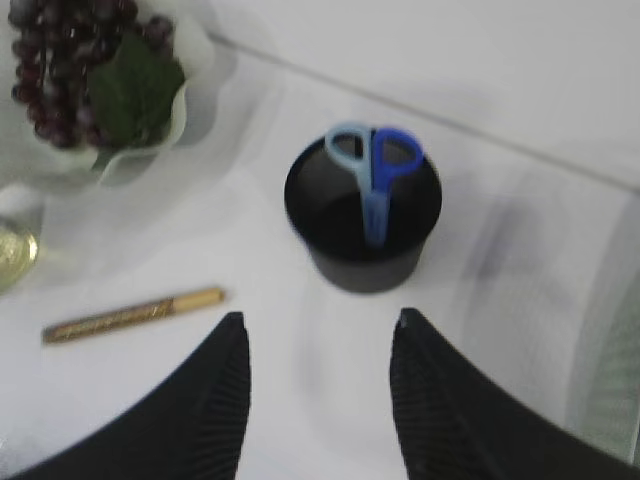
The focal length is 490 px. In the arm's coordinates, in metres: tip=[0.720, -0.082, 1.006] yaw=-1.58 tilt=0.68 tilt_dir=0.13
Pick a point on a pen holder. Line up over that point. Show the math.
Pen holder: pixel (323, 204)
Where the gripper would land: (346, 335)
Offset right in the picture ≈ -0.014 m
Offset up in the picture ≈ 0.090 m
Picture right, in the arm's axes = (cos(yaw), sin(yaw)) = (cos(-1.58), sin(-1.58)) = (-0.009, -1.000)
Picture up, in the arm's axes = (-sin(yaw), cos(yaw)) = (1.000, -0.009)
Move = offset right · picture right + offset up · picture up = -0.014 · (-0.009, -1.000) + 0.090 · (1.000, -0.009) = (0.090, 0.013) m
Goal = tip + move = (0.720, -0.082) + (0.090, 0.013) = (0.810, -0.069) m
Length of the move = √(0.090² + 0.013²) = 0.091 m
Lined up to begin with (within 0.02 m)? 0.091 ≥ 0.02, so no
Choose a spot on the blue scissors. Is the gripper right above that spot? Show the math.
Blue scissors: pixel (374, 174)
Where the gripper would land: (346, 335)
Offset right in the picture ≈ 0.020 m
Offset up in the picture ≈ 0.087 m
Picture right, in the arm's axes = (cos(yaw), sin(yaw)) = (cos(-1.58), sin(-1.58)) = (-0.009, -1.000)
Picture up, in the arm's axes = (-sin(yaw), cos(yaw)) = (1.000, -0.009)
Move = offset right · picture right + offset up · picture up = 0.020 · (-0.009, -1.000) + 0.087 · (1.000, -0.009) = (0.087, -0.021) m
Goal = tip + move = (0.720, -0.082) + (0.087, -0.021) = (0.807, -0.103) m
Length of the move = √(0.087² + (-0.021)²) = 0.089 m
Lined up (within 0.02 m)? 0.089 ≥ 0.02, so no
